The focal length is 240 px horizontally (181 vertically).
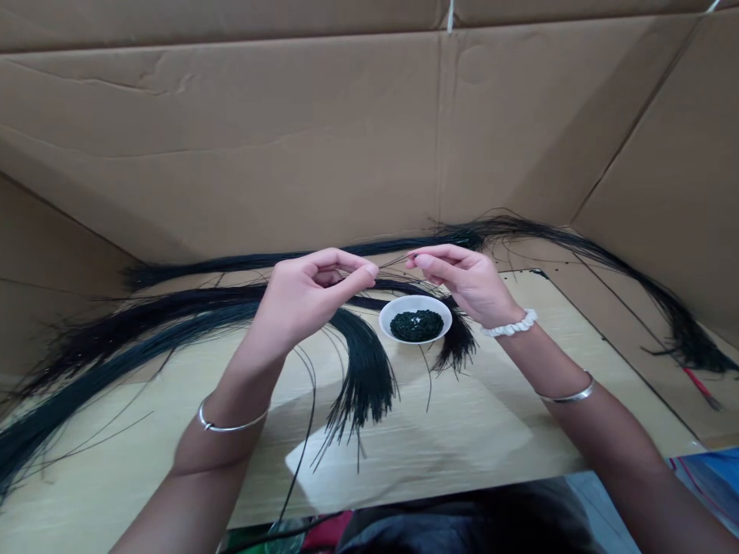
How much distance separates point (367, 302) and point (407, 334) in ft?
0.42

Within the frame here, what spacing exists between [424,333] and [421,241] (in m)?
0.32

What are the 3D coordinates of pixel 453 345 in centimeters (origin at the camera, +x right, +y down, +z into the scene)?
(13.9, 15.0, 37.7)

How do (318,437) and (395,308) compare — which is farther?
(395,308)

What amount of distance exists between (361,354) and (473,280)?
26.7 centimetres

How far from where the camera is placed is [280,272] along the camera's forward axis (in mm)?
194

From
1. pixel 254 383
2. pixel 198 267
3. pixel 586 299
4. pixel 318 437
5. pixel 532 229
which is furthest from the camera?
pixel 198 267

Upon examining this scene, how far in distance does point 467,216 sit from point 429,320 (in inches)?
13.70

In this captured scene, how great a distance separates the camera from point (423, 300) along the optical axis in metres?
0.43

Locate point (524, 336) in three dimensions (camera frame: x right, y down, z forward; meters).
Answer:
(0.151, 0.077, 0.212)

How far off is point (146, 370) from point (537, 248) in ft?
2.69

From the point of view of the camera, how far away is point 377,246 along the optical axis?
62.2cm

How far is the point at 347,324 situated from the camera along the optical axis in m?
0.45

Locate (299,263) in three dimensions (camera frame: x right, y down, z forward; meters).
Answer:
(-0.052, -0.014, 0.198)

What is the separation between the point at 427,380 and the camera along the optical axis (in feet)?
1.13

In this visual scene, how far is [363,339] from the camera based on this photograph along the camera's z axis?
0.42 metres

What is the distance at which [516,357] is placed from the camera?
0.23 m

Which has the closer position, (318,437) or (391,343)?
(318,437)

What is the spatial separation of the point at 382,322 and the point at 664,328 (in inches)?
18.44

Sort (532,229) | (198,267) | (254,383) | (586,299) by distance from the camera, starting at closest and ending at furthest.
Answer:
(254,383), (586,299), (532,229), (198,267)

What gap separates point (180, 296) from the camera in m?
0.56

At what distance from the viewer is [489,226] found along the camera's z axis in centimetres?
56.0
